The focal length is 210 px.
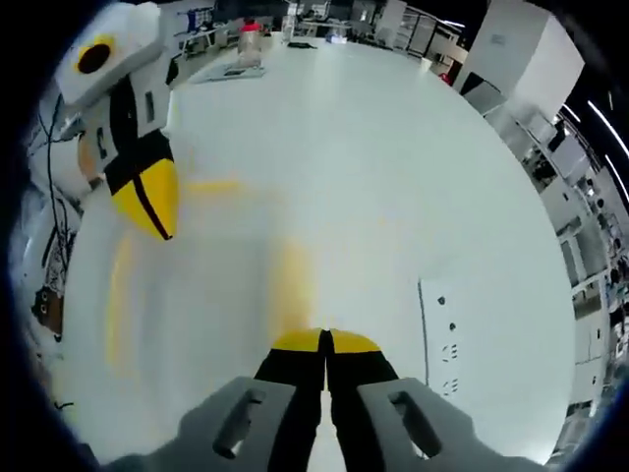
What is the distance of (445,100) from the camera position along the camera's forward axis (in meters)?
0.555

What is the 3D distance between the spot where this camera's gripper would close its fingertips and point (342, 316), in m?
0.062

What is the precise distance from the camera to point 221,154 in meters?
0.261

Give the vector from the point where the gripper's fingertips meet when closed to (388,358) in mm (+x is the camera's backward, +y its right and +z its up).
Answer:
(-45, 51, -61)

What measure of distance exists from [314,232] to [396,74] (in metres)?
0.813

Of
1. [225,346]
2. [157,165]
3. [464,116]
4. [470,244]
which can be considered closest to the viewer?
[157,165]

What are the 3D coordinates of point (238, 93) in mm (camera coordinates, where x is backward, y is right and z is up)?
(-360, -200, 336)

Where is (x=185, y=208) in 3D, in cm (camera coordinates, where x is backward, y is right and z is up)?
(-21.4, -17.4, 3.8)

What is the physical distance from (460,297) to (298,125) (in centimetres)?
35.4

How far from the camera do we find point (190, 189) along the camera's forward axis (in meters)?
0.227

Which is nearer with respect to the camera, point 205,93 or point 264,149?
point 264,149

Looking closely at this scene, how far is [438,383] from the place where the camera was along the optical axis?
0.525 feet

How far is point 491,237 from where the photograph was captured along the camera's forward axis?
0.867 ft

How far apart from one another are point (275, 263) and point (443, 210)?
24.2 centimetres

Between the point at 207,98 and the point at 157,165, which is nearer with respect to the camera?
the point at 157,165

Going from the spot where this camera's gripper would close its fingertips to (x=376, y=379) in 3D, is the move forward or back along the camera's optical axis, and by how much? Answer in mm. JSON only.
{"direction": "back", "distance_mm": 67}

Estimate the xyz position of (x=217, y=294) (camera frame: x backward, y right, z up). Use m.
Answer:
(-0.179, -0.105, -0.054)

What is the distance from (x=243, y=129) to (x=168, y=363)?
0.349 metres

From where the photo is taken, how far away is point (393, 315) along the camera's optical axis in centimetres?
19.3

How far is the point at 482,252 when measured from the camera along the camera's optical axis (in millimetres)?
247

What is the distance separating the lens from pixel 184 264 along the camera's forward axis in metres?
0.185

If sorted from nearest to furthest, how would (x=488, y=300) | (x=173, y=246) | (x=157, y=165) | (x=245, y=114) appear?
(x=157, y=165), (x=173, y=246), (x=488, y=300), (x=245, y=114)

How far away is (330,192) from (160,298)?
0.237m

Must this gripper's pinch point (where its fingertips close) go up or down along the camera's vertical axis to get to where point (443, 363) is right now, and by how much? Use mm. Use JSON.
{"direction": "down", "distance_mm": 82}

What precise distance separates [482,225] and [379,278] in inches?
8.71

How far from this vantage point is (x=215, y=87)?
1.246 ft
